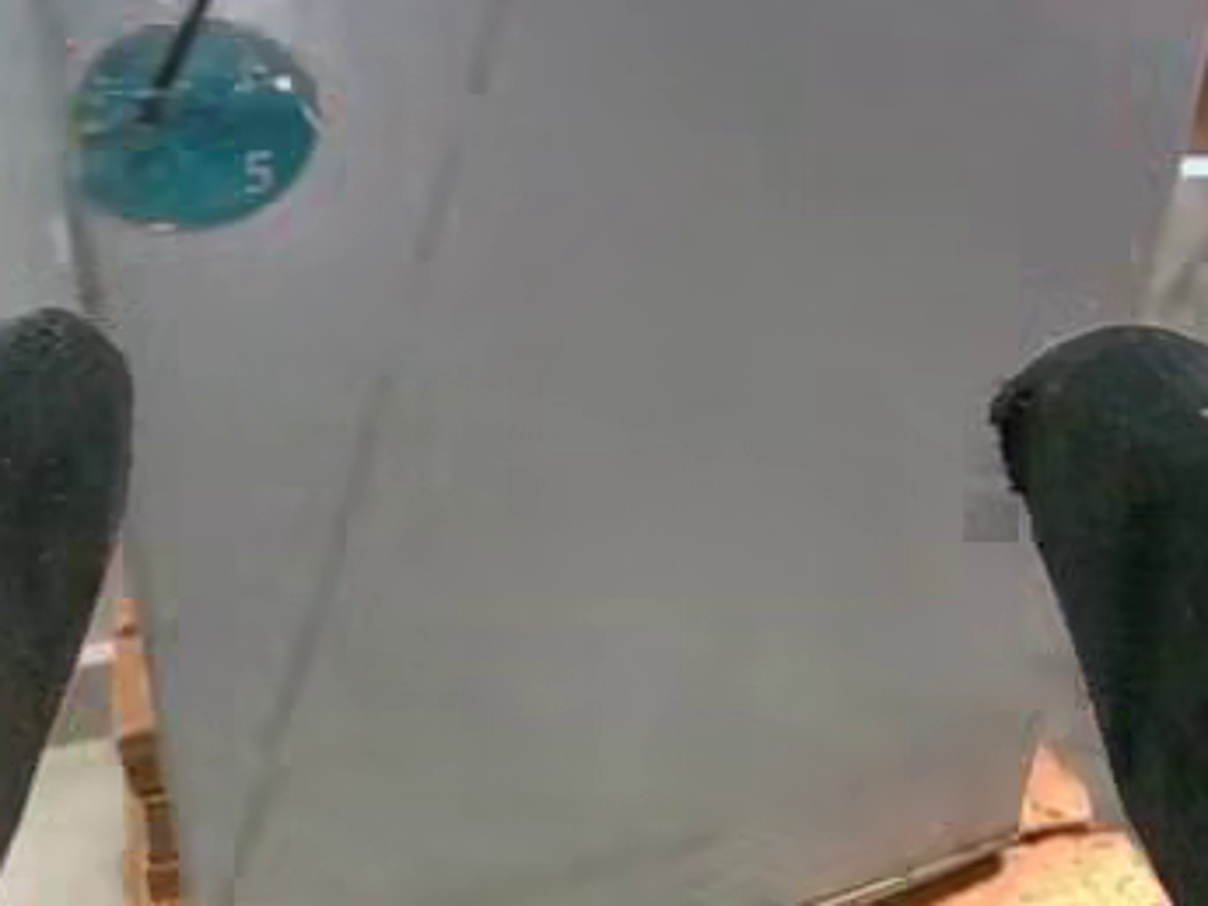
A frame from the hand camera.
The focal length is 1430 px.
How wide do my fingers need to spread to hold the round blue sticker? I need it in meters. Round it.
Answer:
0.07
